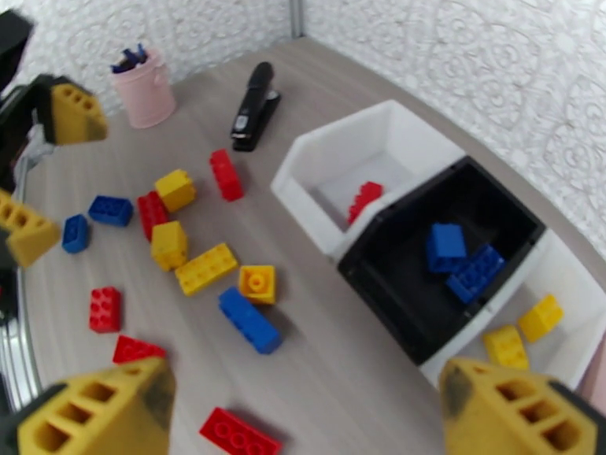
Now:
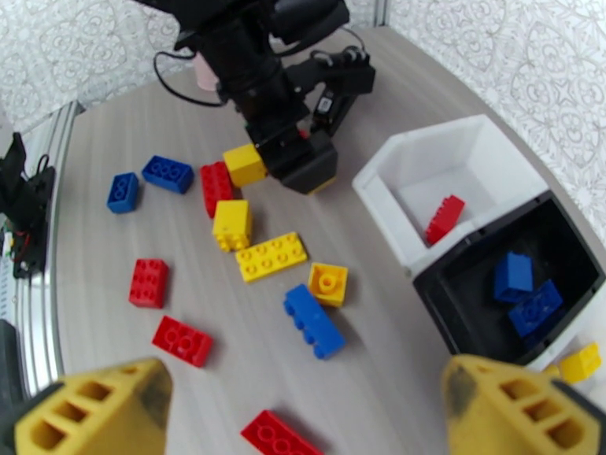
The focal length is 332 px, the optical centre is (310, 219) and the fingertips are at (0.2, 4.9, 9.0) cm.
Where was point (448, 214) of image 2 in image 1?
[366, 199]
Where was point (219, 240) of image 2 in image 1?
[158, 261]
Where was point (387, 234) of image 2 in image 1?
[306, 228]
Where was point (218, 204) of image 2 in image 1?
[153, 228]
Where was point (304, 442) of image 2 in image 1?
[259, 434]
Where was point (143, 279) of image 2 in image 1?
[99, 307]
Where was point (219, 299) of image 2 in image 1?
[166, 314]
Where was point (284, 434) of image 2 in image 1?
[239, 428]
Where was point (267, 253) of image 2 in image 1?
[202, 266]
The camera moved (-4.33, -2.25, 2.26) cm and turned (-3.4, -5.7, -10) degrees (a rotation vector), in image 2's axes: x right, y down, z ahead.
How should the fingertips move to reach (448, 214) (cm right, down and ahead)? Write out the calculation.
In image 1: (366, 199)
Lens distortion: too large to triangulate
Depth ~ 31.4 cm
Right of the camera ~ 14.1 cm
Down from the camera ~ -0.5 cm
From the fingertips = (right, down, depth) - fingertips = (14.1, -0.5, 31.4) - (0.2, 4.9, 9.0) = (13.9, -5.4, 22.4) cm
Is that point where the fingertips would close? no
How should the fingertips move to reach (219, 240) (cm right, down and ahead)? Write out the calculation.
In image 1: (158, 261)
Lens distortion: too large to triangulate
Depth ~ 31.3 cm
Right of the camera ~ -8.9 cm
Down from the camera ~ 2.0 cm
From the fingertips = (right, down, depth) - fingertips = (-8.9, 2.0, 31.3) - (0.2, 4.9, 9.0) = (-9.1, -2.9, 22.3) cm
Is that point where the fingertips would close? no
